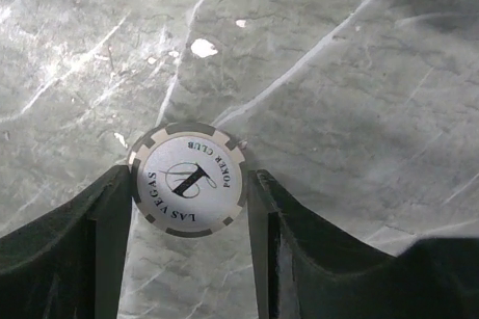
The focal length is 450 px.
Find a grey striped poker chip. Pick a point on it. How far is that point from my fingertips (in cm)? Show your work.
Where the fingertips would meet: at (191, 179), depth ≈ 14.9 cm
Grey striped poker chip: at (186, 161), depth ≈ 15.5 cm
Forward = object depth - fingertip depth = 15.5 - 14.9 = 0.6 cm
Right of the fingertips ≈ -0.2 cm
Down from the fingertips ≈ -0.5 cm
Distance = sqrt(forward^2 + right^2 + down^2) = sqrt(0.6^2 + (-0.2)^2 + (-0.5)^2) = 0.8 cm
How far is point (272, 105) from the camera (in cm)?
15.9
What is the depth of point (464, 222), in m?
0.17
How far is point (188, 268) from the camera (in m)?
0.19
